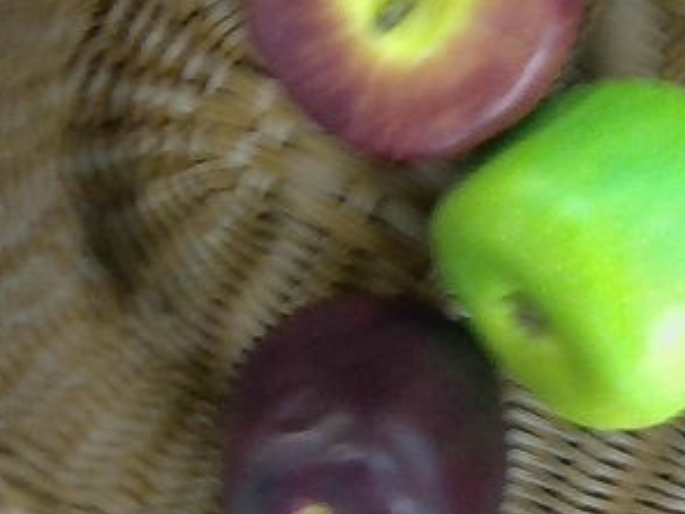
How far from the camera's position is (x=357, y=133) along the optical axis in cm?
23.1

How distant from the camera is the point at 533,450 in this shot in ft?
1.029

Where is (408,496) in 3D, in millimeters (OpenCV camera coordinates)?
(14, 51, 235)

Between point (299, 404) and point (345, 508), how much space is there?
0.082 feet

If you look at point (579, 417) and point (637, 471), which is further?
point (637, 471)

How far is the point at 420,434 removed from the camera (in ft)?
0.781

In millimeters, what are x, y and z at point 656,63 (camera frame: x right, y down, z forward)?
(87, -53, 289)

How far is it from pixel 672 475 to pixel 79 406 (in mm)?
168

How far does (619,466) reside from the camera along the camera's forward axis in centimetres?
31.4

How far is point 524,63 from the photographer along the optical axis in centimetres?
22.4

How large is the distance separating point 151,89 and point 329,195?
0.056 metres

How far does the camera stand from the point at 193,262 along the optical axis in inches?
12.13

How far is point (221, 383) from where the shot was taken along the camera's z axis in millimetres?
318

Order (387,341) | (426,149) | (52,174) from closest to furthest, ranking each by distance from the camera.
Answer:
(426,149) → (387,341) → (52,174)

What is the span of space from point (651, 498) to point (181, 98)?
7.00 inches

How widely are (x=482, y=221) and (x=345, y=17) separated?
0.179ft

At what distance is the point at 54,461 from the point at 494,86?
146 millimetres

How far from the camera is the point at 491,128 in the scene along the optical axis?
0.758ft

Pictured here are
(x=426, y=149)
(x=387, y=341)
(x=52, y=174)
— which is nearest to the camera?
(x=426, y=149)

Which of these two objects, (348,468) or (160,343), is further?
(160,343)

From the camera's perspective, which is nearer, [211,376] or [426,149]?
[426,149]

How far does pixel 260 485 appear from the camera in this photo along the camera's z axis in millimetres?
244

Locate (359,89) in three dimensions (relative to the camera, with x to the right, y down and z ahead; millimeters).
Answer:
(4, -35, 227)
